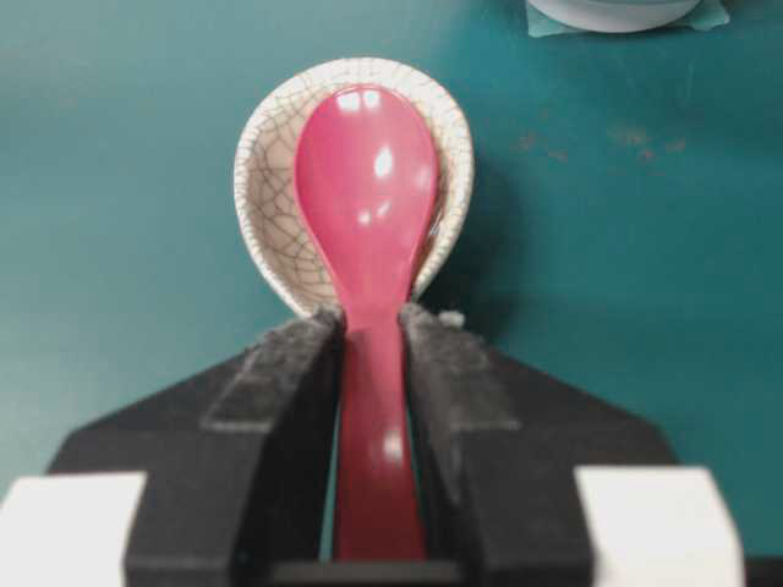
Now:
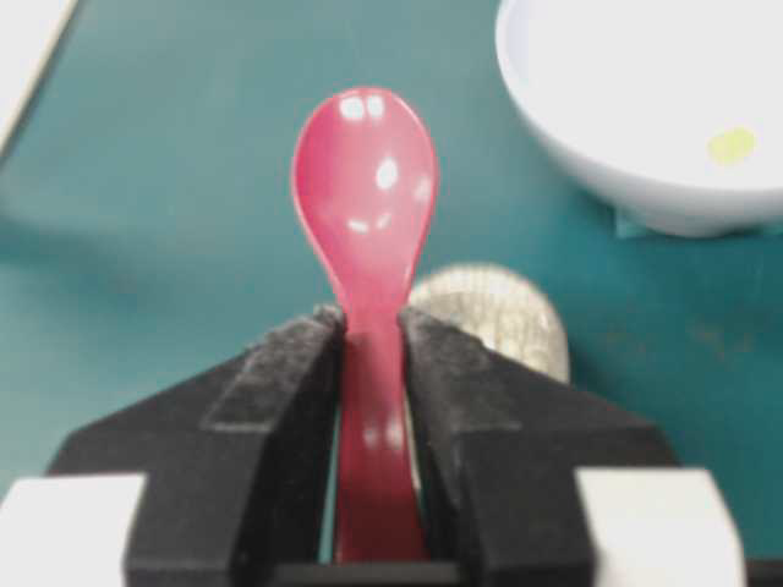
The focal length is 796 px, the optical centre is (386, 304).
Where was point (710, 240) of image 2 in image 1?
[635, 36]
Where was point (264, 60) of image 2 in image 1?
out of view
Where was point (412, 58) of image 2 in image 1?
out of view
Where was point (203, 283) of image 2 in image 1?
[34, 107]
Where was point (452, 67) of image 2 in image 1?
out of view
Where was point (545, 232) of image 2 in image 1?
[445, 35]
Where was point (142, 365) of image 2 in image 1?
out of view
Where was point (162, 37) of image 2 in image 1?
out of view
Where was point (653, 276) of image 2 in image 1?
[572, 78]
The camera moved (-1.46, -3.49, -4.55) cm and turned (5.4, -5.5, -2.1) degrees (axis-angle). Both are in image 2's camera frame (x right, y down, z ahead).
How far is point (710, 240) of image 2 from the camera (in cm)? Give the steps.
In image 1: (635, 36)
Lens distortion: small
Without the rotation = (635, 36) rotated by (-5.4, 5.5, 2.1) degrees = (722, 120)
Disparity in y = 120 - 240 = -120 px
Pixels from centre = 120 - 304 = -184 px
Depth = (focal length · move down - pixels from centre · move ahead) / disparity = (796 · (-3.49) - (-184) · (-4.55)) / (-120) = (-2778.04 - 837.2) / (-120) = -3615.24 / (-120) = 30.1 cm
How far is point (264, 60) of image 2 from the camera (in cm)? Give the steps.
In image 1: out of view, so can't triangulate
Estimated depth ≈ 41.3 cm
